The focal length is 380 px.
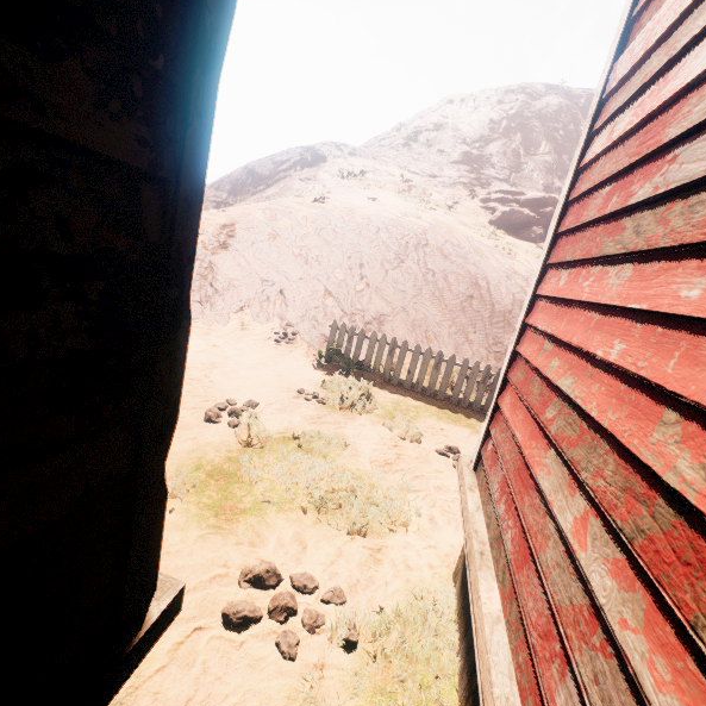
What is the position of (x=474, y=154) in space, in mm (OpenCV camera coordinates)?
(9775, -16055, 30584)

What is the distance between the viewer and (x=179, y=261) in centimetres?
107

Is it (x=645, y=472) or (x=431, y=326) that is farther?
(x=431, y=326)

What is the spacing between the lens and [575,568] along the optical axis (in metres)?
1.32

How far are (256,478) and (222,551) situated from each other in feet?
3.06

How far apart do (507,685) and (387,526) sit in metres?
2.34

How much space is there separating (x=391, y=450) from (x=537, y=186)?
30.3 meters

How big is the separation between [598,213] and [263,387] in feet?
18.2

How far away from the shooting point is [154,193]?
37.5 inches

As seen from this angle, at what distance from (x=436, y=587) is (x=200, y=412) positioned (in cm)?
358

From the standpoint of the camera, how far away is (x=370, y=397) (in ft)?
23.7

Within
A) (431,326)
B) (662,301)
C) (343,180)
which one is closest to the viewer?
(662,301)

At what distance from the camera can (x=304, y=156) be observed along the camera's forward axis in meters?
27.4

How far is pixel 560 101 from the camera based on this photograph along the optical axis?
36199 millimetres

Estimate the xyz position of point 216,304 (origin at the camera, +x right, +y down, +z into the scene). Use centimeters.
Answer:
(-348, -125, 965)

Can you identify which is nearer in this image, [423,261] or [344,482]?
[344,482]

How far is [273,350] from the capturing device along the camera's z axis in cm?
879

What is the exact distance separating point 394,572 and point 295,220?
12.2 metres

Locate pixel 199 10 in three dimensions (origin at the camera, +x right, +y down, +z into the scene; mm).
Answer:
(-362, -809, 887)

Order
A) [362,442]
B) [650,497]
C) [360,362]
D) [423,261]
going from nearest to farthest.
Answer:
[650,497] → [362,442] → [360,362] → [423,261]

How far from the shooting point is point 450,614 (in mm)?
2867

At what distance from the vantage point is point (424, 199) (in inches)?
797

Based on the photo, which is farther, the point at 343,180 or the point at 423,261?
the point at 343,180
